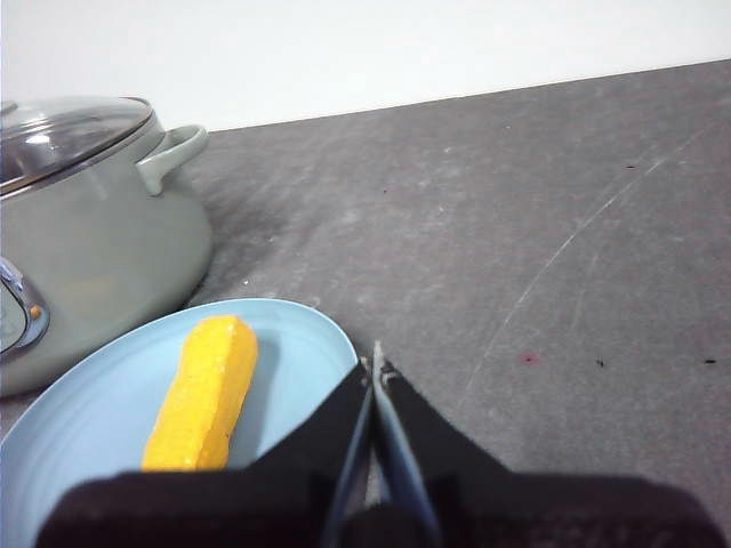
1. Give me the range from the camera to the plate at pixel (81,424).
30.8 cm.
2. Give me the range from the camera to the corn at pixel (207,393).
26.2 cm.
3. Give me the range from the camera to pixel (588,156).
48.4 cm.
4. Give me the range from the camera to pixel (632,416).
24.6 cm.
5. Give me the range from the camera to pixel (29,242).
29.4 cm.
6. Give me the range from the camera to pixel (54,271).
30.6 cm.
